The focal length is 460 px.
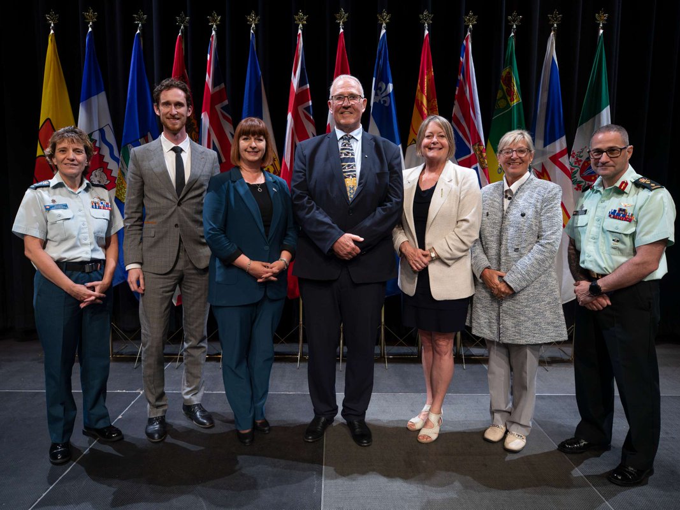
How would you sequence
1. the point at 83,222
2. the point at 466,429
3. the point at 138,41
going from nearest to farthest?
the point at 83,222
the point at 466,429
the point at 138,41

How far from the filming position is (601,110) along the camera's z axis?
12.7ft

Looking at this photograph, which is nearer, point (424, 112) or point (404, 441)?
point (404, 441)

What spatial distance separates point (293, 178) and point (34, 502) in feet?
5.93

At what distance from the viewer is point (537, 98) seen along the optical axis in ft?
13.9

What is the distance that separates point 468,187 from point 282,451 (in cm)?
163

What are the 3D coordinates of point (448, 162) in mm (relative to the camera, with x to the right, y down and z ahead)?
(569, -481, 2404)

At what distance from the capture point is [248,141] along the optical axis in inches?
89.8

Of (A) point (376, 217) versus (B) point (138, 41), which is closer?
(A) point (376, 217)

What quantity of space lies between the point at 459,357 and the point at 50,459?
3.00 metres

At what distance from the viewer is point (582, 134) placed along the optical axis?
13.0 ft

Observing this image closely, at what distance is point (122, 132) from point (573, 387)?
442cm

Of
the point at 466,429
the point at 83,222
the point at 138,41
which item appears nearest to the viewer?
the point at 83,222

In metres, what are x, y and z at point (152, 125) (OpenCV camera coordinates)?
(-1.57, -1.08, 3.86)

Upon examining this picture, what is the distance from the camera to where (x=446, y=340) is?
240 cm

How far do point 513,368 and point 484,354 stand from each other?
1801 millimetres

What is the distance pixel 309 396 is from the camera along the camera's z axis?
313 cm

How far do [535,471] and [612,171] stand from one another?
1434 mm

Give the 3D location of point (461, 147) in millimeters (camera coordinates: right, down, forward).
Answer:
(1034, -916, 3928)

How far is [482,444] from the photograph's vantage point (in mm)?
2405

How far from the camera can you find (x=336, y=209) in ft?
7.56

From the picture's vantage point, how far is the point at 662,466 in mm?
2238
